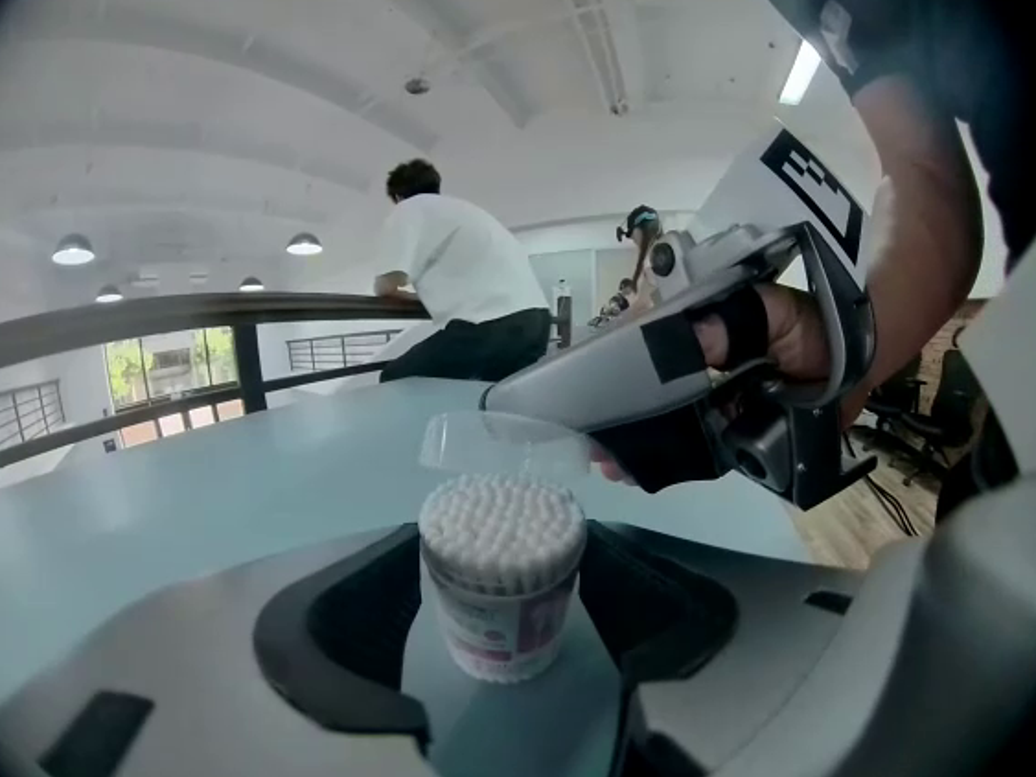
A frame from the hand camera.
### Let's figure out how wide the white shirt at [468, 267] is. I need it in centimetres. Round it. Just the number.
38

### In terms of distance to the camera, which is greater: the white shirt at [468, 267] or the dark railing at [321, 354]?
dark railing

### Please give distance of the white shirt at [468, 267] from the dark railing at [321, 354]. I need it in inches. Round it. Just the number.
225

